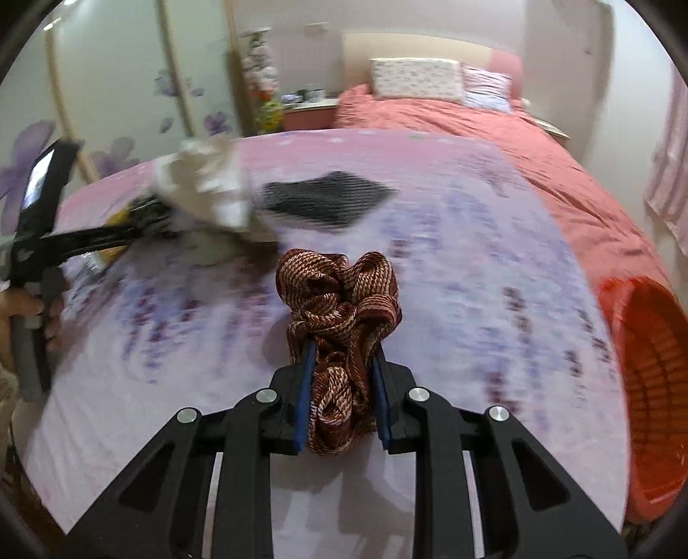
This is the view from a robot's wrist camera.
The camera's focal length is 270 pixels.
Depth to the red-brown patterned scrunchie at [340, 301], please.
11.9 centimeters
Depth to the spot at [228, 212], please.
16.2 centimeters
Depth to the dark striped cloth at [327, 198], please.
23.7 centimeters
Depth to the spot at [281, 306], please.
16.1 centimeters
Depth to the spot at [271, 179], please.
27.7 centimeters
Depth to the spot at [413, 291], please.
16.2 centimeters
